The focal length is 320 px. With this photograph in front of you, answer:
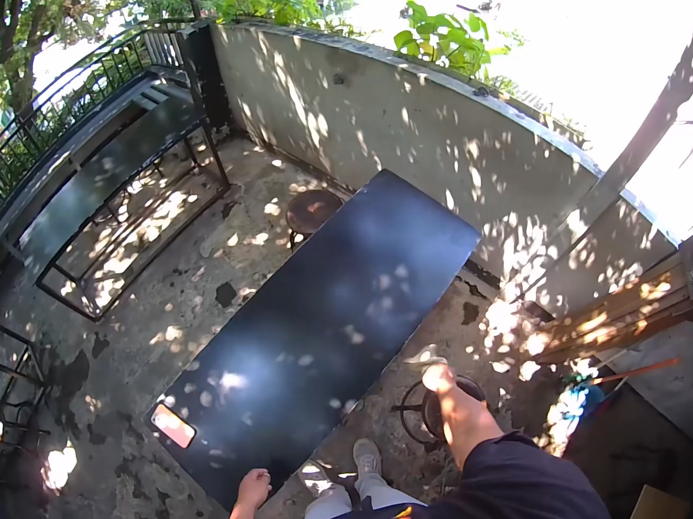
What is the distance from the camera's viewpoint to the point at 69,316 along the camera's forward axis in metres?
1.500

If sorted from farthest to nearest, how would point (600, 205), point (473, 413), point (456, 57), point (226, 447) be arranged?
point (456, 57)
point (600, 205)
point (226, 447)
point (473, 413)

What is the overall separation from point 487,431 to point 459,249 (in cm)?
73.7

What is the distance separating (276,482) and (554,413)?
4.826 ft

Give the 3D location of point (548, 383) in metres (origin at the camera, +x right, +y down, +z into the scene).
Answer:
(1.084, 0.658, 1.395)

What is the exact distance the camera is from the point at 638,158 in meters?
0.604

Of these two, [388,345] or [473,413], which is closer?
[473,413]

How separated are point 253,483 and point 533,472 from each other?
60.6 centimetres

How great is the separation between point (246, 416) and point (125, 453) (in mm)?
1074

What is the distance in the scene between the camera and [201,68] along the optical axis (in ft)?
5.370

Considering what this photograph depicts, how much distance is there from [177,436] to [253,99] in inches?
71.85

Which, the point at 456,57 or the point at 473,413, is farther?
the point at 456,57

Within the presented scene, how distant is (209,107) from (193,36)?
0.536m

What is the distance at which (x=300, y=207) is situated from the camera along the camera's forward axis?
142.4 centimetres

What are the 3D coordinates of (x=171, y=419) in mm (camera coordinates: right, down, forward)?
(-516, 460, 755)

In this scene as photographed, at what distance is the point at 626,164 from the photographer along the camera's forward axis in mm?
655

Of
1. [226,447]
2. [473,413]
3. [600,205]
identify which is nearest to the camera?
[473,413]

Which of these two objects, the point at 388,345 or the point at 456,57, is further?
the point at 456,57

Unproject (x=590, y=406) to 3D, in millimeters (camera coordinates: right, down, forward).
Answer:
(1328, 795, 1247)

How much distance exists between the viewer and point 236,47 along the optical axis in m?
1.456

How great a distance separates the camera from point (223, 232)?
6.056 ft

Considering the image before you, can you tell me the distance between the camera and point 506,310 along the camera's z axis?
157.9 cm

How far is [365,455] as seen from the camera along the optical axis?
1215 millimetres
